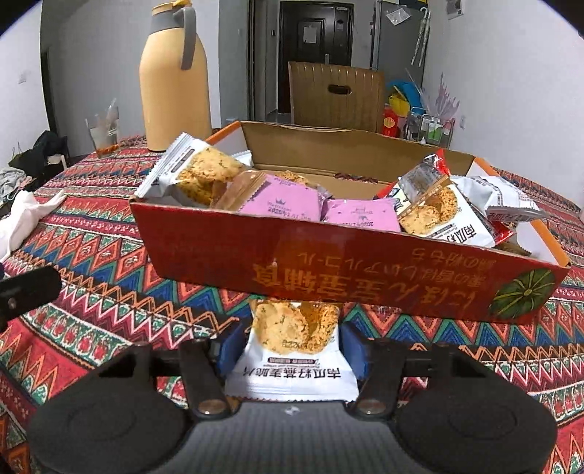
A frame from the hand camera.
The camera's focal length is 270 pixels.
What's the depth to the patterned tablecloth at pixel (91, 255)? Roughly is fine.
0.22 m
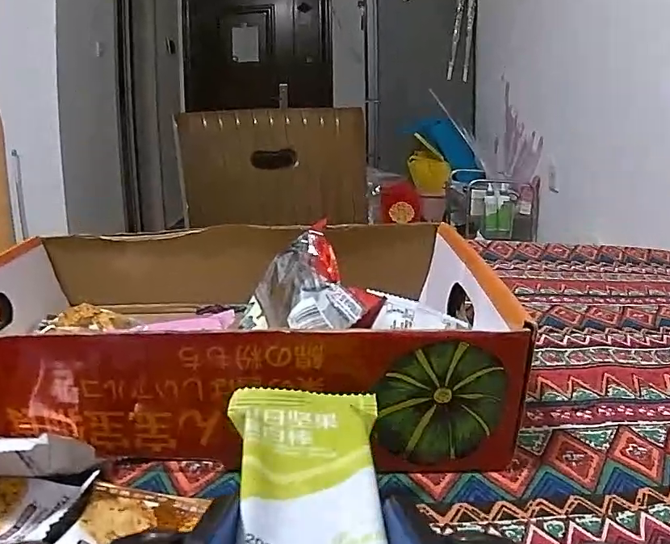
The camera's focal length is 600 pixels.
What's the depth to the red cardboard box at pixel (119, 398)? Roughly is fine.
0.24 m
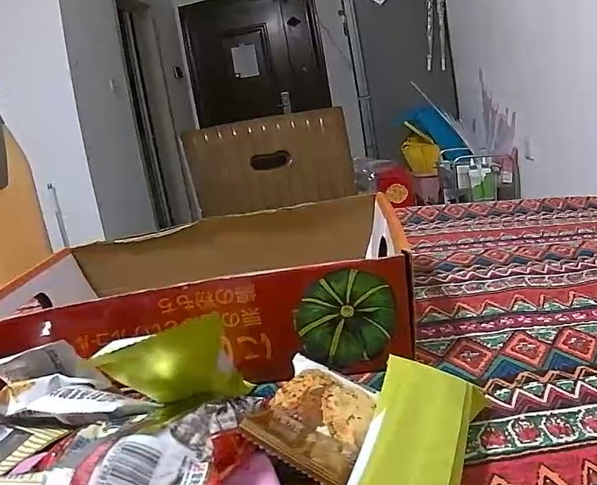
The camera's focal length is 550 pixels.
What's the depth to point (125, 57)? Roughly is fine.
3.56 m
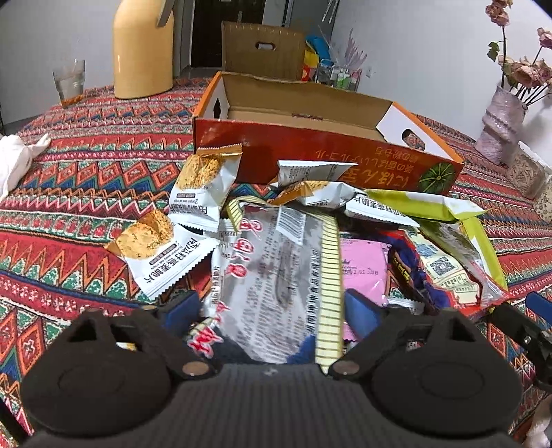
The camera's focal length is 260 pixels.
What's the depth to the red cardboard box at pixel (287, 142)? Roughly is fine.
0.23 m
